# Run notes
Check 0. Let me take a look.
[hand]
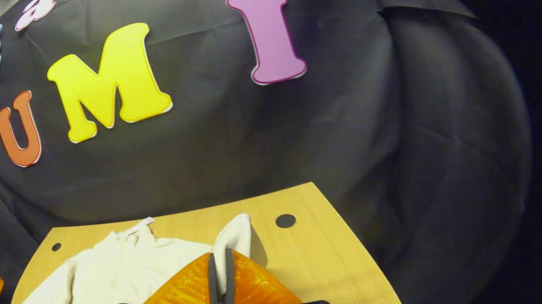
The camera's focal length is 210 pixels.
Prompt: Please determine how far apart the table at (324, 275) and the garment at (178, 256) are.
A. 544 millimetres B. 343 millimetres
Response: B. 343 millimetres

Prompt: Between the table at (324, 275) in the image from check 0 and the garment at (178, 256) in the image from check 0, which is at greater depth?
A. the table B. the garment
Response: B. the garment

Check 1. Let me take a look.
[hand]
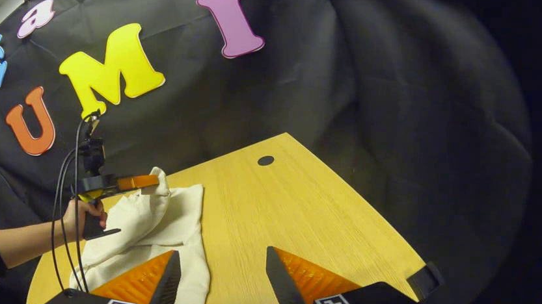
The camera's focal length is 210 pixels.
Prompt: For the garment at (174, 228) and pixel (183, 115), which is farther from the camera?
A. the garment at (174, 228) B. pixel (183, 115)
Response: B. pixel (183, 115)

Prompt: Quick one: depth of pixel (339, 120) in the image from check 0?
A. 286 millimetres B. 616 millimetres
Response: B. 616 millimetres

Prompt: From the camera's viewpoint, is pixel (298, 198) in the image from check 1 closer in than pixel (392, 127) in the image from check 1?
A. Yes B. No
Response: A. Yes

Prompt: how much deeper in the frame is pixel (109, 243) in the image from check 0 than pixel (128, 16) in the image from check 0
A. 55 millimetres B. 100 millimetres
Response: B. 100 millimetres

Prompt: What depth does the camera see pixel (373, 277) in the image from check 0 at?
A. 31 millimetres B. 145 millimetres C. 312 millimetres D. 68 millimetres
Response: C. 312 millimetres

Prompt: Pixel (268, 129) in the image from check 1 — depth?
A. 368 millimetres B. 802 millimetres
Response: B. 802 millimetres

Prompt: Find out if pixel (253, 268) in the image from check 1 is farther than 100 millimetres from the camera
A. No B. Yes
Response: B. Yes

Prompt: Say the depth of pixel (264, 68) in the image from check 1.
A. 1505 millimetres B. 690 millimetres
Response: B. 690 millimetres

